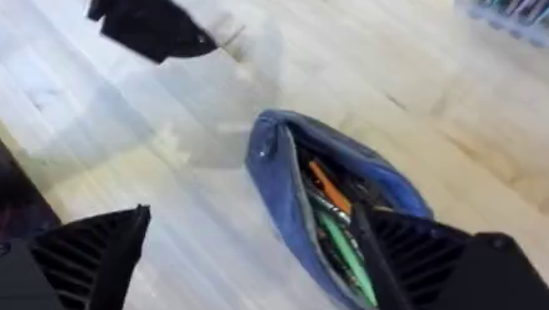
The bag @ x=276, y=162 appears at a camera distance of 0.448 m.
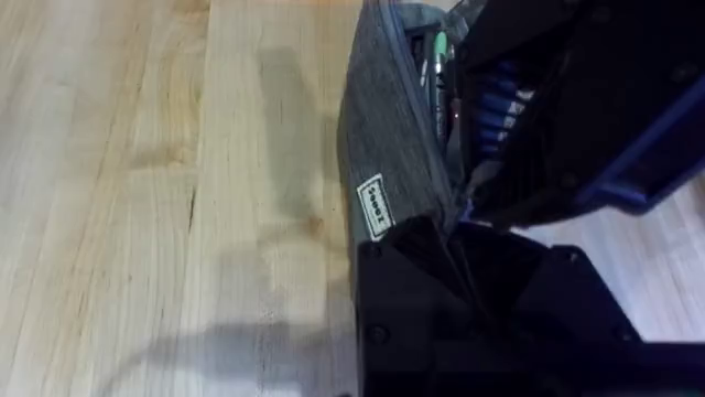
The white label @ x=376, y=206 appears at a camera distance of 0.225 m.
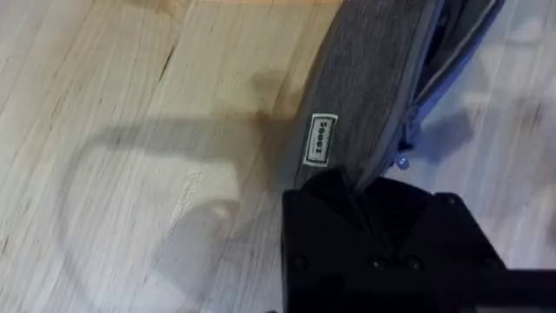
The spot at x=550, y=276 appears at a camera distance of 0.105 m.
